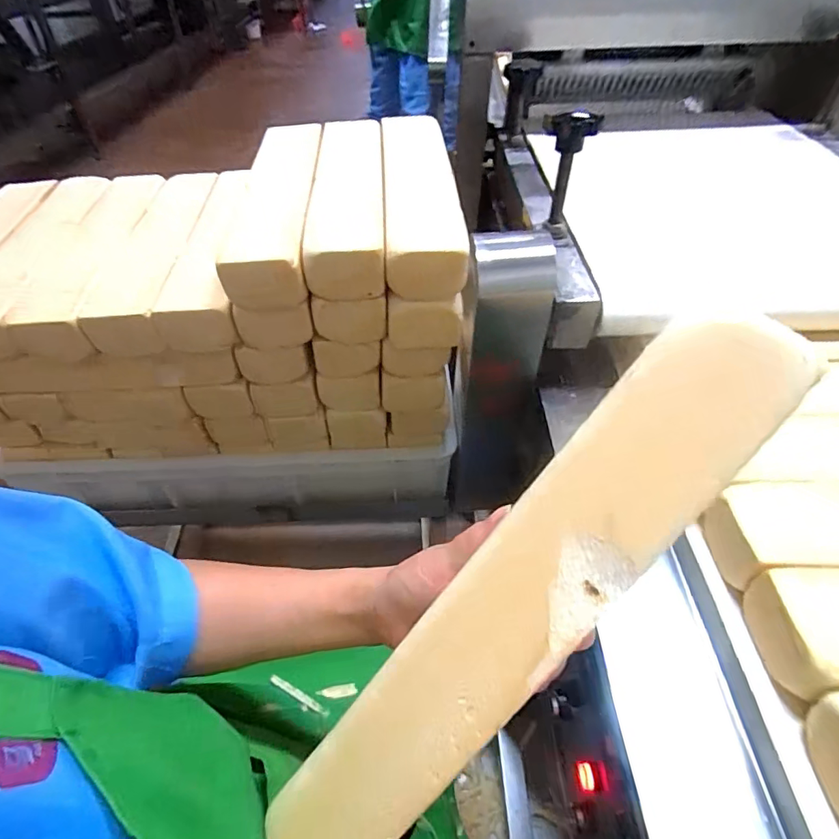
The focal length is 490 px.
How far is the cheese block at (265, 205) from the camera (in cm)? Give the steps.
Edges: (275, 127), (259, 310)
True span ≈ 21.2 cm
Span in the image = sqrt((275 - 259)^2 + (310 - 127)^2) = 184 px
Distance from the camera = focal length * true span / span in the image = 490 * 21.2 / 184 = 56.5 cm
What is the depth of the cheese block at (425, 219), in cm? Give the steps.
Edges: (423, 116), (428, 301)
True span ≈ 21.4 cm
Span in the image = sqrt((428 - 423)^2 + (301 - 116)^2) = 185 px
Distance from the camera = focal length * true span / span in the image = 490 * 21.4 / 185 = 56.7 cm
